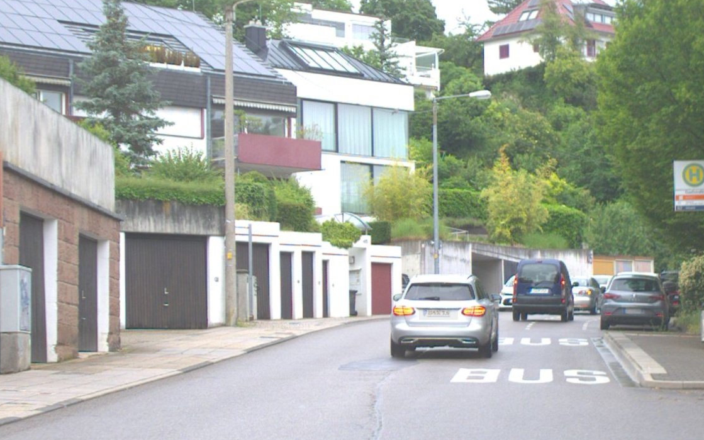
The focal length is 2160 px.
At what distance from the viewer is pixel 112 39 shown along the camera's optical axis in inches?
3081

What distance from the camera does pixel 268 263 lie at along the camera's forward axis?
195 feet

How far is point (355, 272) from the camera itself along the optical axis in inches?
2963

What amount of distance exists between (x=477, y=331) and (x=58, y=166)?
759 cm

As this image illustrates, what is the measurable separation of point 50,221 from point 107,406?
10.4 meters

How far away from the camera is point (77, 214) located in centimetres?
3550

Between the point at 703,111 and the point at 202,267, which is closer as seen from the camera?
the point at 703,111

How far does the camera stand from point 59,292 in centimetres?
3526

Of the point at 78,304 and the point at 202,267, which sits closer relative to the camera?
the point at 78,304

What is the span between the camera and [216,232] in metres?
53.7

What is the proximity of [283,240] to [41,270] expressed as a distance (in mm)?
32045

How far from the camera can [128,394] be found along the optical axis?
2701cm

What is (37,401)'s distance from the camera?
24.9m

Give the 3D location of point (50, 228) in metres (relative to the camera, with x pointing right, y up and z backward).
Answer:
(-4.83, -0.13, -34.62)

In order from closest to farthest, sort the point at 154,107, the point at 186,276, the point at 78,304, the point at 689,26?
the point at 78,304, the point at 689,26, the point at 186,276, the point at 154,107

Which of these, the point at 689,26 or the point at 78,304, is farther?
the point at 689,26

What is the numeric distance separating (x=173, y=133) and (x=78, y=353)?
4223 cm

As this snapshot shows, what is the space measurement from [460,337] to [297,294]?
27.7 metres

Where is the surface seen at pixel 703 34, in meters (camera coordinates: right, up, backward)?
(6.12, 3.20, -37.61)

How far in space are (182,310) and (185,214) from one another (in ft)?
7.68

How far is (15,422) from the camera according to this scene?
22017 mm

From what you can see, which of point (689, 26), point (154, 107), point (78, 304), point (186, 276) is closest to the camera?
point (78, 304)

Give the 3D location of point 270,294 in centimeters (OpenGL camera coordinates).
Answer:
(-224, -204, -5932)
